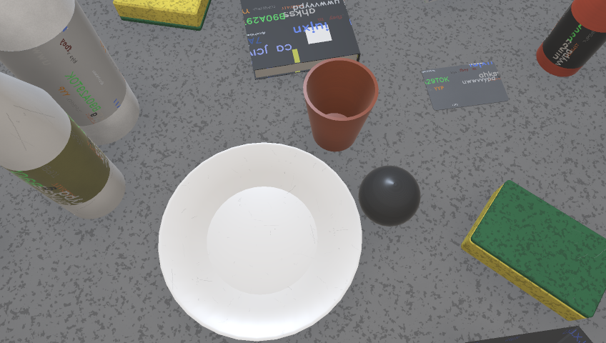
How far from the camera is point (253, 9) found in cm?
51.3

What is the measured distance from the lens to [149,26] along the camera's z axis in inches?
20.68

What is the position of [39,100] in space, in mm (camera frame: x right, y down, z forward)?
(-183, -49, 305)

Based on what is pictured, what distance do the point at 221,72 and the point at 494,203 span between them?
31.8 cm

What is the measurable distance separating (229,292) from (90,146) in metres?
0.174

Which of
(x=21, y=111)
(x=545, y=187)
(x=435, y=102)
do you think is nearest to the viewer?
(x=21, y=111)

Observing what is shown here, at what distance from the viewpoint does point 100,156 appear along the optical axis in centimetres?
38.8

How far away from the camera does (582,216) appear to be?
0.431 m

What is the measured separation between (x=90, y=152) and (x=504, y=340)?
0.348m

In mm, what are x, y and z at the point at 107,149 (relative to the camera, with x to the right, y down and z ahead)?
(-204, -23, 458)

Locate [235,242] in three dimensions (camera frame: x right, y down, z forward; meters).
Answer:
(-0.064, 0.067, 0.415)

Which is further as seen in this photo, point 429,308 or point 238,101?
point 238,101

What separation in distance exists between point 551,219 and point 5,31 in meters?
0.461

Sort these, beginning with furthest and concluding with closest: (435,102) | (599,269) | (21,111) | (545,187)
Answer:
1. (435,102)
2. (545,187)
3. (599,269)
4. (21,111)

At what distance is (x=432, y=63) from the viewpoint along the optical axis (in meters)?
0.505

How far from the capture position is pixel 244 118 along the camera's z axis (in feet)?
1.556

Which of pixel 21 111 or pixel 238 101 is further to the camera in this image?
pixel 238 101

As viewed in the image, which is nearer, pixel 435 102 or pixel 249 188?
pixel 249 188

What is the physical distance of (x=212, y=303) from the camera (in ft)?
1.257

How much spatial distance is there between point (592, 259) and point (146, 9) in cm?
51.8

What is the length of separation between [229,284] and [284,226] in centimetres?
7.3

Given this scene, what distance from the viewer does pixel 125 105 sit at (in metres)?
0.442

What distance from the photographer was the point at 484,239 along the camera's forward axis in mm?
387
